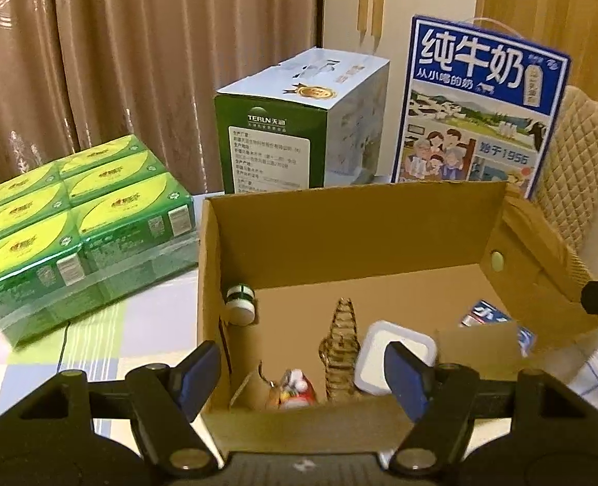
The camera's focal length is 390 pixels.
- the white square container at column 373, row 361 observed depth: 31.3 cm.
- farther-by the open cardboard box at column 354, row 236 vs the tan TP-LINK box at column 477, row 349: 11.1 cm.
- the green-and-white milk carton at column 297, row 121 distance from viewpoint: 35.3 cm.
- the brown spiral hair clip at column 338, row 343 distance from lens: 32.4 cm.
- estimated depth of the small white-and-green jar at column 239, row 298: 38.3 cm.
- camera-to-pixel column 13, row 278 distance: 30.6 cm.
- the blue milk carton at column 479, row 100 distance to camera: 46.6 cm.
